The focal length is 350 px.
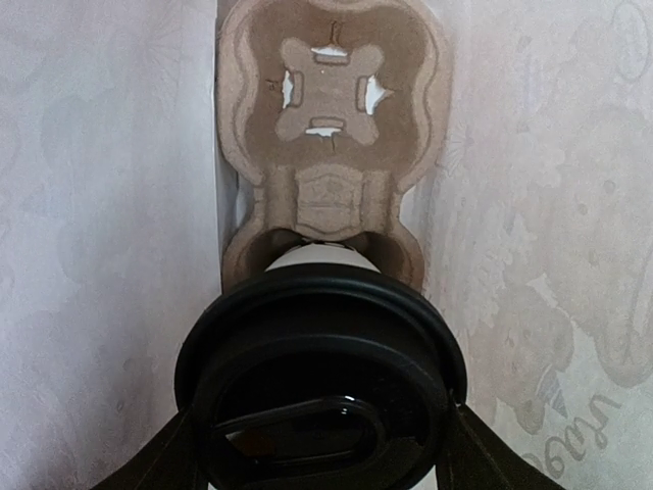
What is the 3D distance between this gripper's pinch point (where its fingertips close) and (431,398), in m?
0.034

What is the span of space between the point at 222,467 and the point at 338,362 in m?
0.044

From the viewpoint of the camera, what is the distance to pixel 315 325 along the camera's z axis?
79mm

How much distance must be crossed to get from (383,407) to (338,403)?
12 mm

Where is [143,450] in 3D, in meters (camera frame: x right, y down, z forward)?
(-0.040, 0.047, 0.064)

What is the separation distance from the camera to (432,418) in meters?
0.078

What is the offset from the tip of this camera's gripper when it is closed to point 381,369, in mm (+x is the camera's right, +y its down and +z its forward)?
(14, -22, -16)

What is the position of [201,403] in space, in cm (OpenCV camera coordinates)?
(-2.8, 3.9, 7.7)

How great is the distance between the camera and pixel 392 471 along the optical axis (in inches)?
3.24

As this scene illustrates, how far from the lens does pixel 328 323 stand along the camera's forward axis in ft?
0.260

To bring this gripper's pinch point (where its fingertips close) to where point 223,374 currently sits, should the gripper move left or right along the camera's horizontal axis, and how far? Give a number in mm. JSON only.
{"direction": "left", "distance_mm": 23}

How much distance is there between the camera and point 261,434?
0.268ft

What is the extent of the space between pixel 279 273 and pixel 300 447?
1.88 inches

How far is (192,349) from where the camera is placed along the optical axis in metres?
0.088

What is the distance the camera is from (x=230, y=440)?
0.263 feet

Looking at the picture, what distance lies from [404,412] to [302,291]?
4.0 cm

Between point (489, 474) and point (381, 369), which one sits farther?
point (381, 369)

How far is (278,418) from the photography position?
0.252 feet

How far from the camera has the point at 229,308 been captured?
0.284 feet

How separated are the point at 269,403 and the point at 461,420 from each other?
4.8 cm

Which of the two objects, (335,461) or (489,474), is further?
(335,461)

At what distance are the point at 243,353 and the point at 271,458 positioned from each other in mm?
36

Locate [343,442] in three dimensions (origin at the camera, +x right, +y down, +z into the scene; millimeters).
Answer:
(7, 53, 83)

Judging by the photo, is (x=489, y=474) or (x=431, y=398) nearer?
(x=489, y=474)
